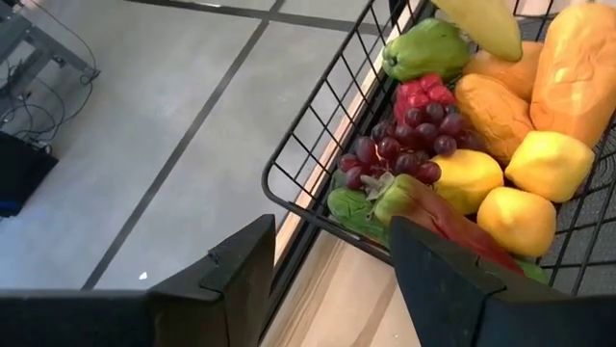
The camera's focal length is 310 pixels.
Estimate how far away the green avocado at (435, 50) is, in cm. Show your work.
Physical span ≈ 9.0 cm
Endpoints: (383, 50), (469, 50)
Span in pixels = 469 - 383 = 86 px
Distance from the camera = focal length * physical span / span in pixels = 310 * 9.0 / 86 = 32.4 cm
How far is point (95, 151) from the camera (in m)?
1.998
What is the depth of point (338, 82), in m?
1.504
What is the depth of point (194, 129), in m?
1.754
